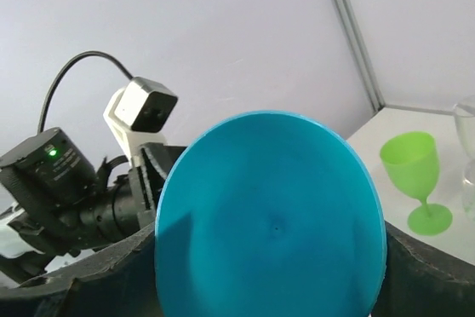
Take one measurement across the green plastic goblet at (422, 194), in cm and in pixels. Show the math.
Physical size ~ 18.6 cm
Opposite edges: (402, 134), (436, 234)
Size in the image = sqrt((436 - 402)**2 + (234 - 134)**2) = 106 px
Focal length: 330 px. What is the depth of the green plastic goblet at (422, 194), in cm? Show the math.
Depth = focal length * physical size / size in the image = 330 * 18.6 / 106 = 57.9 cm
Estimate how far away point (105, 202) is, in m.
0.299
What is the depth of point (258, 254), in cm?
13.9
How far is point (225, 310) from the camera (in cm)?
11.9
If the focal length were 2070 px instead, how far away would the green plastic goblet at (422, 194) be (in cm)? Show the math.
Depth = focal length * physical size / size in the image = 2070 * 18.6 / 106 = 363.2 cm
